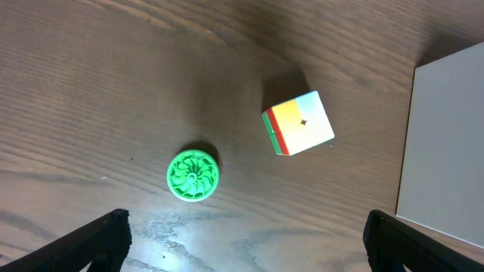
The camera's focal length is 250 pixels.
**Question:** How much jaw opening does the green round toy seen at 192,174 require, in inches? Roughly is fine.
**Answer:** About 2 in

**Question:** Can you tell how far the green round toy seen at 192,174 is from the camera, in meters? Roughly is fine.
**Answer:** About 0.24 m

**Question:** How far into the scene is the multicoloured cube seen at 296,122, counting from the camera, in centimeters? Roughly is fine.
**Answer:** About 23 cm

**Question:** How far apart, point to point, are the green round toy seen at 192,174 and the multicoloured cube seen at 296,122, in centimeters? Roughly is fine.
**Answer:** About 11 cm

